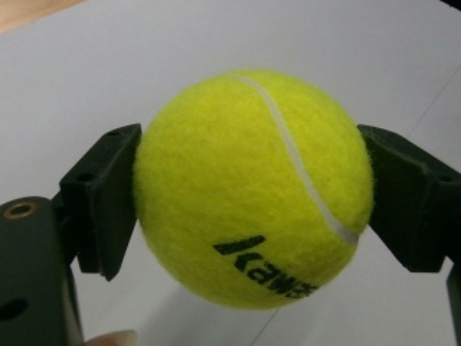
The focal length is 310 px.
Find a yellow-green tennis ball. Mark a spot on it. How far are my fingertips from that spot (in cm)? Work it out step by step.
Where the fingertips would meet: at (241, 159), depth ≈ 10.8 cm
Yellow-green tennis ball: at (254, 169), depth ≈ 7.3 cm
Ahead = object depth − fingertip depth = 7.3 − 10.8 = -3.5 cm
Right of the fingertips ≈ 0.1 cm
Down from the fingertips ≈ 0.4 cm
Total distance = √(ahead² + right² + down²) = √((-3.5)² + 0.1² + 0.4²) = 3.5 cm
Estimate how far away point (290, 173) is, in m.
0.073
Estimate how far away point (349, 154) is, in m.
0.081
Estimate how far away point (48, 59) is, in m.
0.251
